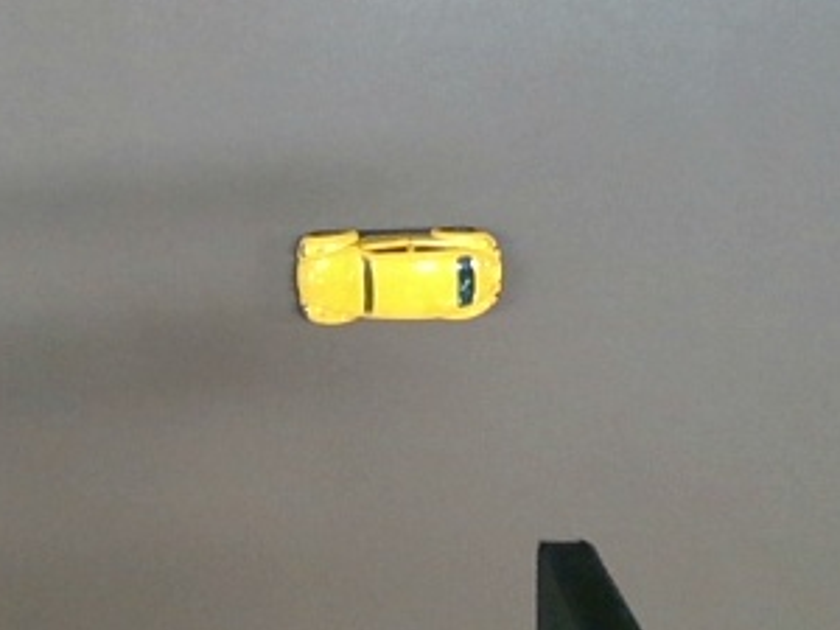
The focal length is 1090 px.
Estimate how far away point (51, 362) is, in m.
0.609
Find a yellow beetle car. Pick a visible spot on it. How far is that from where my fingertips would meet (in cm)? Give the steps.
Where the fingertips would meet: pixel (223, 558), depth ≈ 16.4 cm
Yellow beetle car: pixel (354, 273), depth ≈ 56.2 cm
Ahead = object depth - fingertip depth = 56.2 - 16.4 = 39.8 cm
Right of the fingertips ≈ 4.1 cm
Down from the fingertips ≈ -0.3 cm
Distance = √(ahead² + right² + down²) = √(39.8² + 4.1² + (-0.3)²) = 40.0 cm
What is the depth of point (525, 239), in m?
0.578
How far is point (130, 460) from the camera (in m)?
0.612
